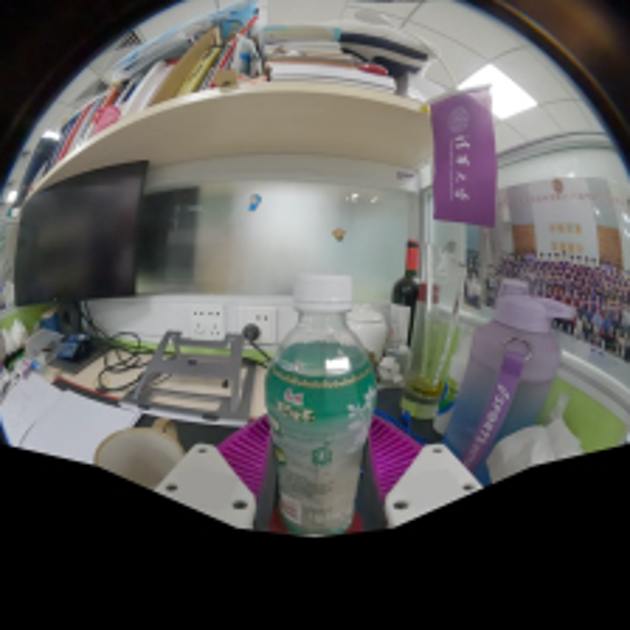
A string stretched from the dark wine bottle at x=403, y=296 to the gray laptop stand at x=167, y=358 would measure 47.3 cm.
